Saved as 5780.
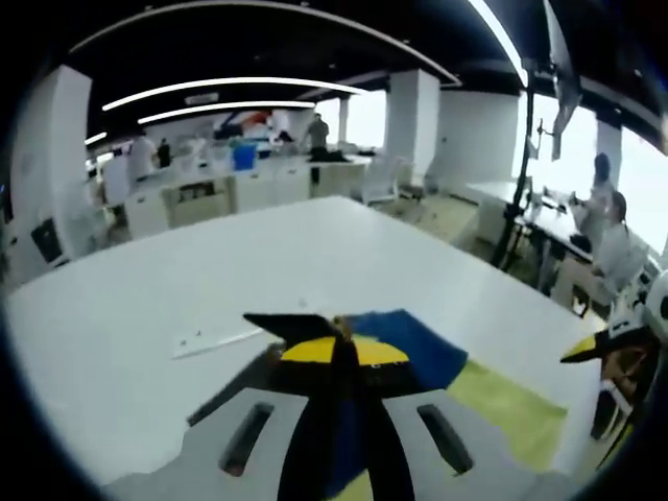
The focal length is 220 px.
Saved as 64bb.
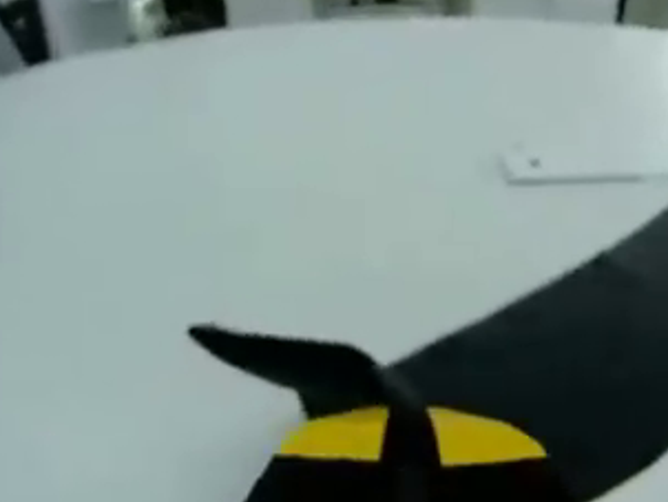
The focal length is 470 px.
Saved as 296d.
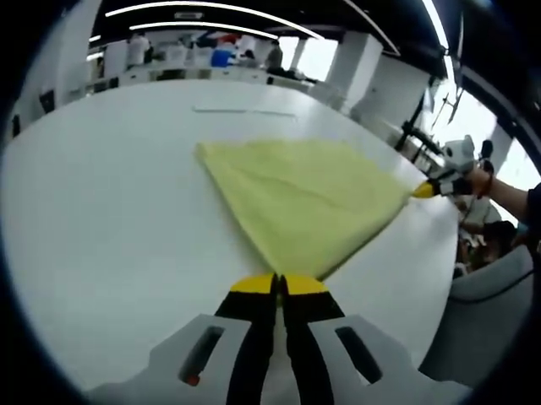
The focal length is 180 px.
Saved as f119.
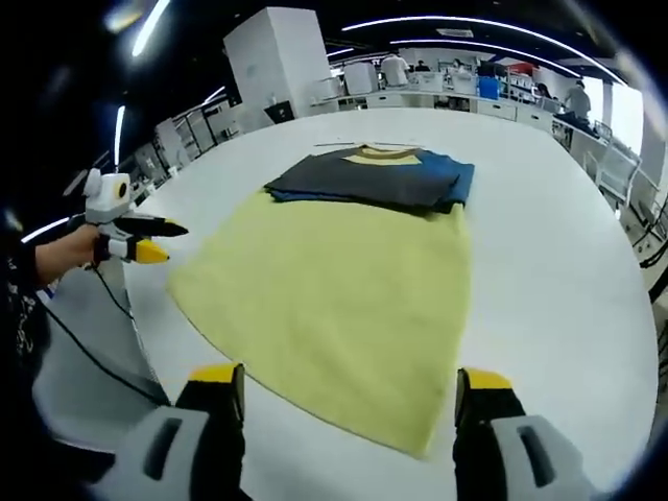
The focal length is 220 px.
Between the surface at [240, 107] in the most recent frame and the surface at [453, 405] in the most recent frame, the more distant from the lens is the surface at [240, 107] in the most recent frame.
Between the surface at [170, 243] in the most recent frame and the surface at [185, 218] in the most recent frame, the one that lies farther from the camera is the surface at [185, 218] in the most recent frame.
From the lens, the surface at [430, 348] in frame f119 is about 14 cm away.
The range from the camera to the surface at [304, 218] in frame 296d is 18 cm.
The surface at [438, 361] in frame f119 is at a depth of 13 cm.
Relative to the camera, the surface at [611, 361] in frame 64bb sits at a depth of 22 cm.
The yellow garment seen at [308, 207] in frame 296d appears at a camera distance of 20 cm.
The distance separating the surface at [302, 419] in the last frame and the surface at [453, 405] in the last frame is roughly 10 cm.
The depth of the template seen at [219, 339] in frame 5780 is 29 cm.
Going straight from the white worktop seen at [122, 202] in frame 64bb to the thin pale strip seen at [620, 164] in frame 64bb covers 46 cm.
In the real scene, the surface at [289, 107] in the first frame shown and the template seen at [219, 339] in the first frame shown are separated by 708 cm, point to point.
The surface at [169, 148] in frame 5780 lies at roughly 406 cm from the camera.
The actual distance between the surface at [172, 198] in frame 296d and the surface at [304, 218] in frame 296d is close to 14 cm.
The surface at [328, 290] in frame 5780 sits 43 cm from the camera.
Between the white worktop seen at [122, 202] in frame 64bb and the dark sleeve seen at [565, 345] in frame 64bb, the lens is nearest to the dark sleeve.
